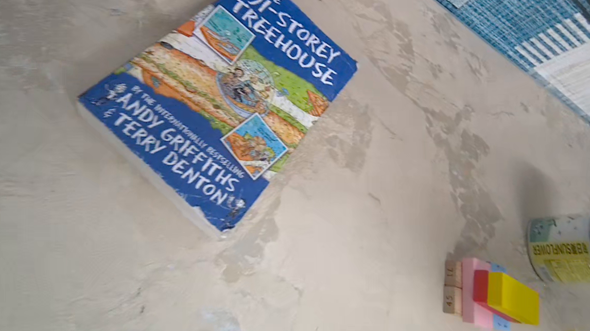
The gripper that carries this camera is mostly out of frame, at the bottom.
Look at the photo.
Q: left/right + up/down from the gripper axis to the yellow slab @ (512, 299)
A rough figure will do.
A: 20 cm right and 20 cm down
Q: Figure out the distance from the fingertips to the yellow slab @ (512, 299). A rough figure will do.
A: 32 cm
